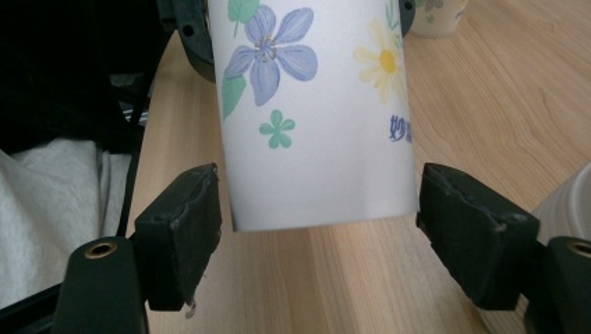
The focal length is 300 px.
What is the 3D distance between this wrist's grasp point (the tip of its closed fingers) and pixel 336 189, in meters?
0.04

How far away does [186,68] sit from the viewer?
340 millimetres

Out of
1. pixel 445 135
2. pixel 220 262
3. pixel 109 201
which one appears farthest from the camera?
pixel 109 201

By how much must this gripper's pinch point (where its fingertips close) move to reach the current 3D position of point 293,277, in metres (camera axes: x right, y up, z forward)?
(-0.010, -0.065, 0.081)

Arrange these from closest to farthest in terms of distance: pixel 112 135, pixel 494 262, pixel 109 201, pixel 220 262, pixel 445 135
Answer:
1. pixel 494 262
2. pixel 220 262
3. pixel 445 135
4. pixel 109 201
5. pixel 112 135

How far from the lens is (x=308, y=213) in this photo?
79 millimetres

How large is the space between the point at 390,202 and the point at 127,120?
1.085 ft

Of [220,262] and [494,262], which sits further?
[220,262]

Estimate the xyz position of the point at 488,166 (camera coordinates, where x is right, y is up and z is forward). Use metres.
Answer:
(0.141, 0.000, 0.219)

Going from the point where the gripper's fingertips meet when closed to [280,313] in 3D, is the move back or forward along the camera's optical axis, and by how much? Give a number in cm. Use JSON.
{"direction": "forward", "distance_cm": 7.0}

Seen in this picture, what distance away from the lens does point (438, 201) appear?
8.4cm

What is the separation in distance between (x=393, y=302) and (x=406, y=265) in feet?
0.08

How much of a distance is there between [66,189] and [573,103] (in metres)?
0.40

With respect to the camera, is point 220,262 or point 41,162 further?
point 41,162

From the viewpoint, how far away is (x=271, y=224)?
0.316 feet

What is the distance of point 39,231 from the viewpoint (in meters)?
0.19

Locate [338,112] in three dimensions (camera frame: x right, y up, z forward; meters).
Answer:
(0.011, 0.014, 0.076)

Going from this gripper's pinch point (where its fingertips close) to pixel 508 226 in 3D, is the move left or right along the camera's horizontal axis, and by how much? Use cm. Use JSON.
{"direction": "right", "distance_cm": 3.7}

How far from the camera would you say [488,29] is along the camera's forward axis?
0.31m

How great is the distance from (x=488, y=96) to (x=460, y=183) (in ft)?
0.72

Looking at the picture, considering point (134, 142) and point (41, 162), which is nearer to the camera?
point (41, 162)

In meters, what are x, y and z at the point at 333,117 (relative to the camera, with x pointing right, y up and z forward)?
(0.010, 0.012, 0.076)

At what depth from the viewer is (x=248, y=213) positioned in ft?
0.33

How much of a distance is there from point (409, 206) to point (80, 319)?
0.07 meters

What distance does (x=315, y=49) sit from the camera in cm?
7.7

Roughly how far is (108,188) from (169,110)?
0.09 metres

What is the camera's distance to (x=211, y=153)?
263 millimetres
